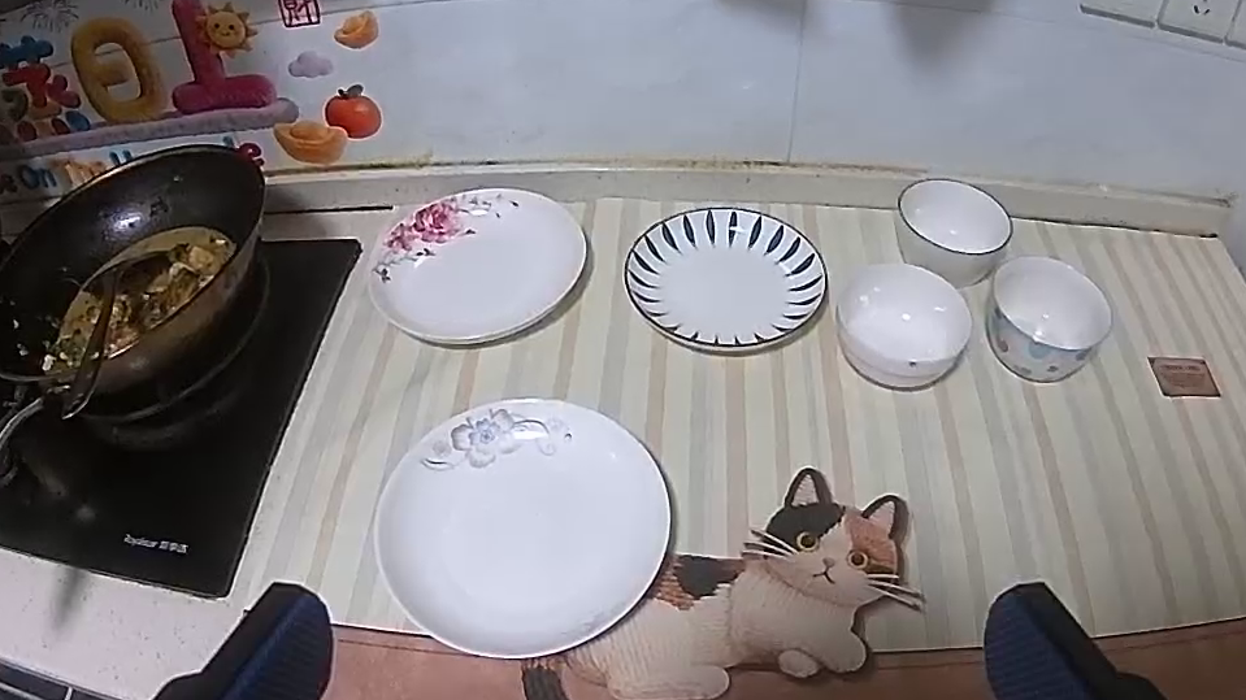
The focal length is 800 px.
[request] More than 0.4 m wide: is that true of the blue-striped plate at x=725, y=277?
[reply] No
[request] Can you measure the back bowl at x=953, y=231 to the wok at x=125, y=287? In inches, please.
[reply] 32.6 in
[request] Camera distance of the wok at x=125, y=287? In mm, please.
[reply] 654 mm
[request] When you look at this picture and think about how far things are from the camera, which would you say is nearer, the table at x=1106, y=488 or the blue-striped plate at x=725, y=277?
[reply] The table
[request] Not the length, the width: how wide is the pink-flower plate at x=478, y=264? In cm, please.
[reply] 21.6 cm
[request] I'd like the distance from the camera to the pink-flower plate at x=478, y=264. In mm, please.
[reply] 775 mm
